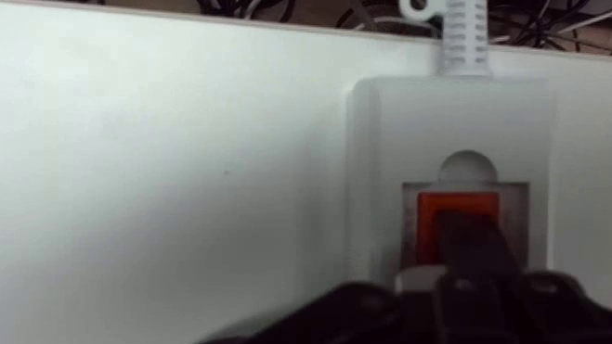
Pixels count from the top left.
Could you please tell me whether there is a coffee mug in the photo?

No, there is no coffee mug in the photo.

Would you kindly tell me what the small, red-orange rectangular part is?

It is a rocker switch.

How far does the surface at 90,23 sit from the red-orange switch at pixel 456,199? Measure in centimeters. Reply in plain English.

Roughly 11.1 cm in a straight line.

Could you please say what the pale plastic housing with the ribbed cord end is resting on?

On the white table

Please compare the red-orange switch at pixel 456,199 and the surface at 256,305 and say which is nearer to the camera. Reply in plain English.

The red-orange switch at pixel 456,199 sits closer.

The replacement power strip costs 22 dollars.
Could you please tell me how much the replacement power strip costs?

22 dollars

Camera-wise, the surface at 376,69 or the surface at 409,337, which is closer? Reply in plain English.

The surface at 409,337.

